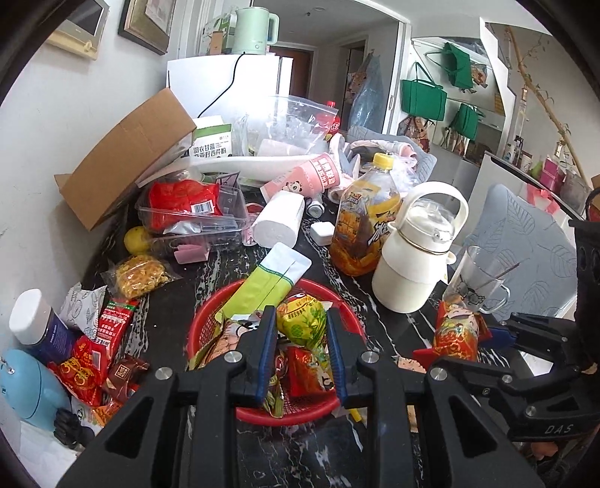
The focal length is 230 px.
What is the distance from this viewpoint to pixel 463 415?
45mm

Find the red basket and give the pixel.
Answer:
(347, 319)

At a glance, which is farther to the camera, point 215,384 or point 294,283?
point 294,283

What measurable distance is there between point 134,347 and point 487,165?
2005mm

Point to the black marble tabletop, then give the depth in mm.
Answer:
(169,312), 281 mm

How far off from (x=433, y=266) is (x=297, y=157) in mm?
325

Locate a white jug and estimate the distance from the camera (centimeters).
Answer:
(413, 263), 26.4 centimeters

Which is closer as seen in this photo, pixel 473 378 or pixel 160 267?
pixel 473 378

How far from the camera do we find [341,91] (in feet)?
7.84

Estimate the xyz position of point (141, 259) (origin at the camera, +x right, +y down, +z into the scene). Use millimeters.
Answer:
(-260, 9, 318)

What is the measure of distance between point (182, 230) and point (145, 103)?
0.741 feet

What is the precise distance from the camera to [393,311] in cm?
32.8

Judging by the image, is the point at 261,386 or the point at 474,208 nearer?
the point at 261,386

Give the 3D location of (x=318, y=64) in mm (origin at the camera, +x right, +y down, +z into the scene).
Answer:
(298, -2866, 2591)

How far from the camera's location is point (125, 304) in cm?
26.4

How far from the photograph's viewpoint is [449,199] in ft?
5.65

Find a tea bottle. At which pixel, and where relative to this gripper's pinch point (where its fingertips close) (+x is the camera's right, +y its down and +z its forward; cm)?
(366, 222), offset (9.4, -8.0, 17.9)

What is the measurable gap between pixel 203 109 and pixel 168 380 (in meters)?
0.94

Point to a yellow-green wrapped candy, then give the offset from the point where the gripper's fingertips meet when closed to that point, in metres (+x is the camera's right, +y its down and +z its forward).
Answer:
[301,319], offset (0.001, -0.004, -0.024)

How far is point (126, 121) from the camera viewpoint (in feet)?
0.70

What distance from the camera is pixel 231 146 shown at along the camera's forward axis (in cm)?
57.4

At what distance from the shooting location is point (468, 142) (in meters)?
1.82

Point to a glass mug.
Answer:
[476, 280]
